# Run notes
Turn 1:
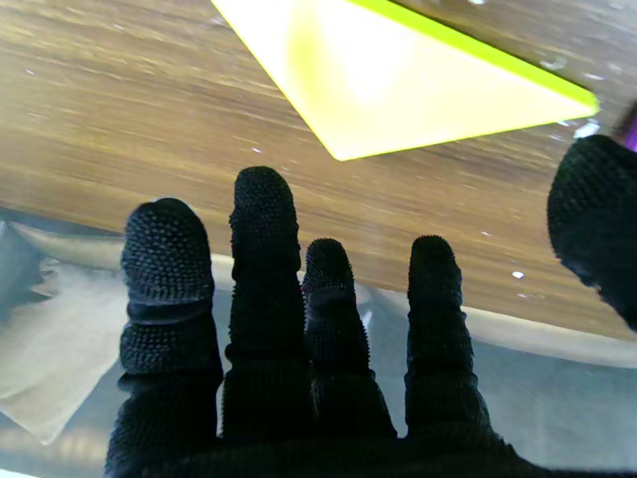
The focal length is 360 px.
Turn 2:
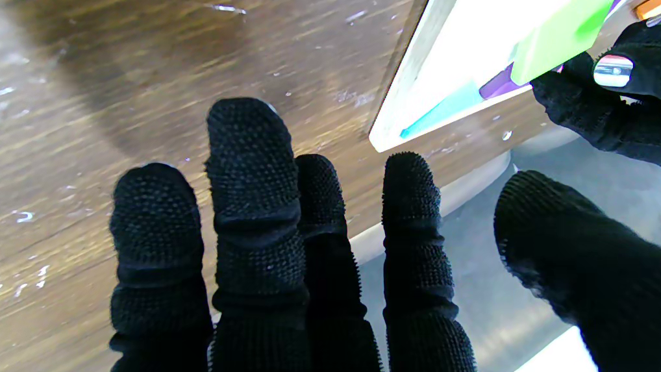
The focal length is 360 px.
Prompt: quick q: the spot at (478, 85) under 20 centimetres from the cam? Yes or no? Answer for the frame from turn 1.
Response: Yes.

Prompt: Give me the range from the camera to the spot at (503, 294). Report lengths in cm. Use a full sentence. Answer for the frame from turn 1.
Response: The spot at (503, 294) lies at roughly 32.3 centimetres from the camera.

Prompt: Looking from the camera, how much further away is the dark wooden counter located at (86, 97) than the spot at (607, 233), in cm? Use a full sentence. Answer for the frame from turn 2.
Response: The extra depth of the dark wooden counter located at (86, 97) over the spot at (607, 233) is 2.3 centimetres.

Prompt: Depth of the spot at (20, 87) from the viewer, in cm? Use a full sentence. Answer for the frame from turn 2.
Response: The spot at (20, 87) appears at a camera distance of 8.0 centimetres.

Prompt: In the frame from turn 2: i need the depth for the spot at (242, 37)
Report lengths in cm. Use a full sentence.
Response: The estimated depth of the spot at (242, 37) from the camera is 10.4 centimetres.

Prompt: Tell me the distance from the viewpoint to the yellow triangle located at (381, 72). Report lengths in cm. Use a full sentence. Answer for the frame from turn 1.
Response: The estimated depth of the yellow triangle located at (381, 72) from the camera is 11.6 centimetres.

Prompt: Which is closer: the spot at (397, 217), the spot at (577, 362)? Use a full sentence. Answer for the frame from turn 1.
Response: For the spot at (397, 217) versus the spot at (577, 362), closer to the camera is the spot at (397, 217).

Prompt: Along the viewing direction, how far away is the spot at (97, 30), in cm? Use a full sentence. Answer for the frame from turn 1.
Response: The camera is separated from the spot at (97, 30) by 13.2 centimetres.

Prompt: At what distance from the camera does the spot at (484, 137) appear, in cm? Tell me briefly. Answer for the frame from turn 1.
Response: The spot at (484, 137) is at a depth of 14.3 centimetres.

